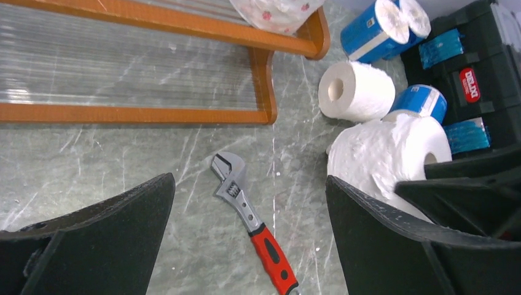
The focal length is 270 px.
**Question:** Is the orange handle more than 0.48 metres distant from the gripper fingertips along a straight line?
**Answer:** no

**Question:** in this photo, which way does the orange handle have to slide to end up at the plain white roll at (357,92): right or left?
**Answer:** right

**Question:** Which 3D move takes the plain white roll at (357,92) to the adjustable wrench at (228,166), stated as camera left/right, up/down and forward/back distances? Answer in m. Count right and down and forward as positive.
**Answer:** -0.212, +0.122, -0.062

